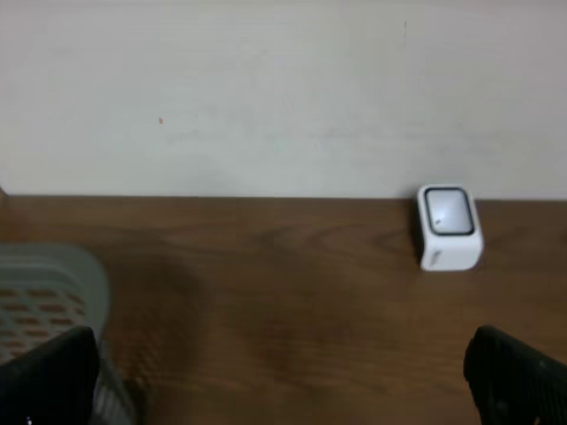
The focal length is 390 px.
<question>Guess how far the point at (308,41) is from the lens. Roughly is fine. Write numbers in words.</question>
<answer>Fifty-two centimetres.</answer>
<question>Guess how far the point at (196,377) is from the lens. Roughly is fine. Write numbers in words.</question>
<answer>Fifty-one centimetres.</answer>
<question>Guess how far the point at (92,111) is from the lens. Roughly is fine. Write numbers in words.</question>
<answer>Sixty centimetres.</answer>
<question>Guess how far the point at (72,100) is from the lens. Roughly is fine. Write numbers in words.</question>
<answer>Fifty-nine centimetres.</answer>
<question>Guess how far the point at (160,394) is from the lens. Roughly is fine. Write numbers in words.</question>
<answer>Forty-nine centimetres.</answer>
<question>Guess how far the point at (493,281) is from the lens. Roughly is fine. Write numbers in words.</question>
<answer>Sixty-one centimetres.</answer>
<question>What's the camera depth reading for the point at (33,220)? Roughly is fine. Write numbers in words.</question>
<answer>Sixty-nine centimetres.</answer>
